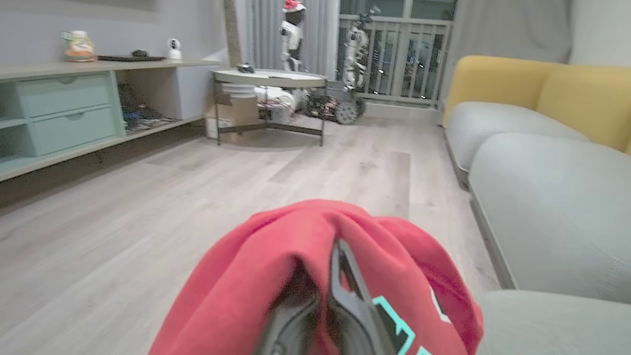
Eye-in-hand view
(1) For this image, is the round table located at (268,79) less than 1m away from the camera?
1. Yes
2. No
Solution: 2
(2) Depth check: which is nearer the camera, the spot at (384,144) or the spot at (501,160)?
1. the spot at (501,160)
2. the spot at (384,144)
Solution: 1
(3) Range to the spot at (125,235)?
1. 0.5m
2. 1.2m
3. 0.3m
4. 0.8m
Solution: 2
(4) Need depth of the spot at (234,67) from the camera.
1. 2.9m
2. 6.2m
3. 1.3m
4. 0.6m
Solution: 1
(5) Work out which of the spot at (382,185) and the spot at (3,315) is closer to the camera.
1. the spot at (382,185)
2. the spot at (3,315)
Solution: 2
